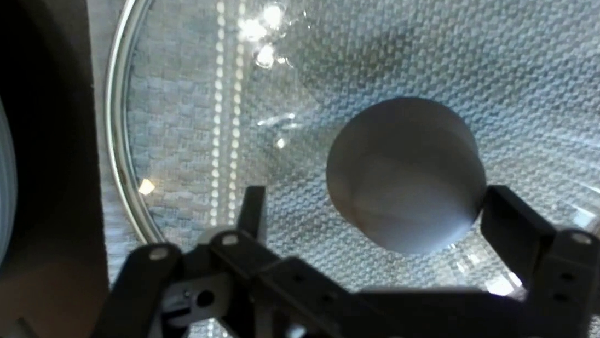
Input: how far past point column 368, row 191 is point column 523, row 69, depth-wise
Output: 3.6 centimeters
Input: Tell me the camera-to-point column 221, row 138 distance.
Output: 19.3 centimeters
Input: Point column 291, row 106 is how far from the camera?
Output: 18.7 centimeters
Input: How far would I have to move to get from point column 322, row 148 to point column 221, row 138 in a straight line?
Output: 4.9 centimeters
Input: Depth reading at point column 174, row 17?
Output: 17.2 centimeters
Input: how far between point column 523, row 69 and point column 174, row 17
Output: 15.8 centimeters
